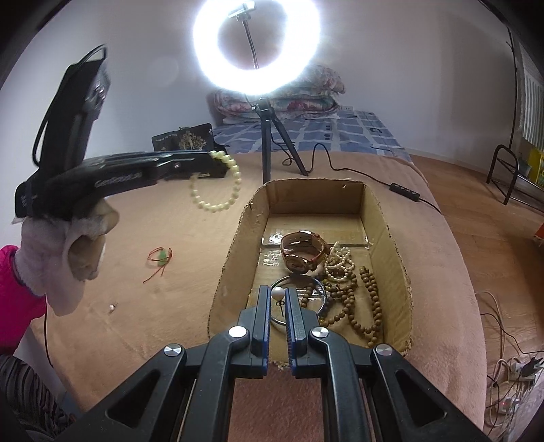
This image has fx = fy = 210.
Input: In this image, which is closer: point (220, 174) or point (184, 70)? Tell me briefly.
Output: The nearer one is point (220, 174).
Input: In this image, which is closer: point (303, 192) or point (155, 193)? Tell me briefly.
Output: The nearer one is point (303, 192).
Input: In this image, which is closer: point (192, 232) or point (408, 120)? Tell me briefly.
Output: The nearer one is point (192, 232).
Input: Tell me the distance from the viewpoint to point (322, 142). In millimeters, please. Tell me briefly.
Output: Around 690 mm.
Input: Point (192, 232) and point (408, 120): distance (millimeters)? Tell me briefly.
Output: Somewhere around 1710 mm.
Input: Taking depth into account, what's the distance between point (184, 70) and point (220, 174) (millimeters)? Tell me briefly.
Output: About 828 mm apart.
